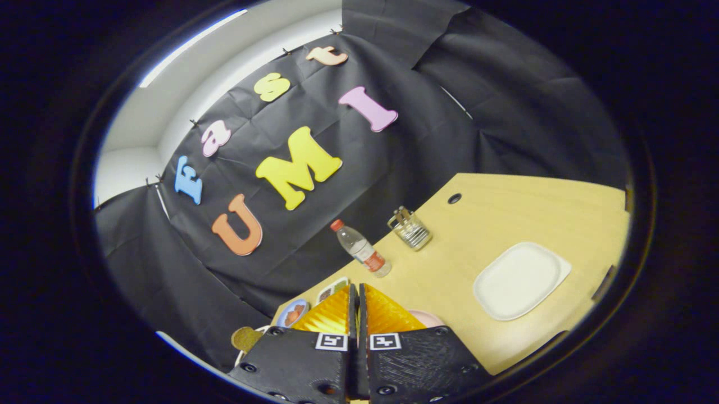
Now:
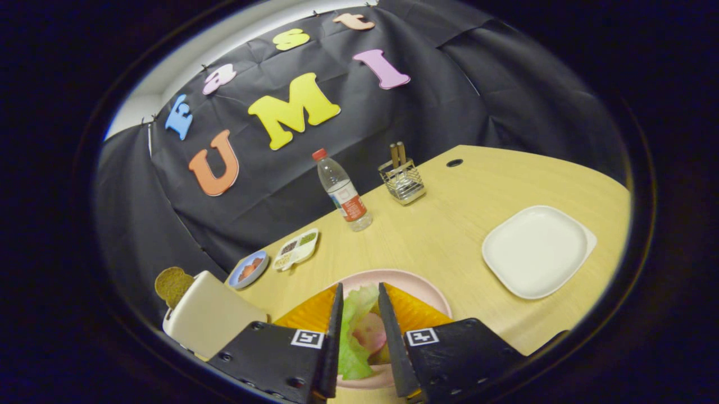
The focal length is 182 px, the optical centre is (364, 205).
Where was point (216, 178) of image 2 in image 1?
[242, 240]
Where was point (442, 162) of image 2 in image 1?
[444, 198]
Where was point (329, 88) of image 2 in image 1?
[326, 141]
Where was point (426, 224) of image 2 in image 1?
[434, 268]
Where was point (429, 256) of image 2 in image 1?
[437, 296]
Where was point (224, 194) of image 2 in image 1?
[253, 253]
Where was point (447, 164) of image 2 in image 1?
[448, 200]
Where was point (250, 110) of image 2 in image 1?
[258, 173]
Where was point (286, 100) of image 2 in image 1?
[289, 159]
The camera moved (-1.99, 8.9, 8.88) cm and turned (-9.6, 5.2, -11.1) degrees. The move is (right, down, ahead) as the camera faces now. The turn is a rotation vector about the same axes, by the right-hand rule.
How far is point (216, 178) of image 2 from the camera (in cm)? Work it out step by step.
Same point in image 1: (242, 240)
Lens distortion: too large to triangulate
Depth by eye ≈ 64.7 cm
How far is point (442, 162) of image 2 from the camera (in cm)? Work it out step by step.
Same point in image 1: (444, 198)
Lens distortion: too large to triangulate
Depth by eye ≈ 61.6 cm
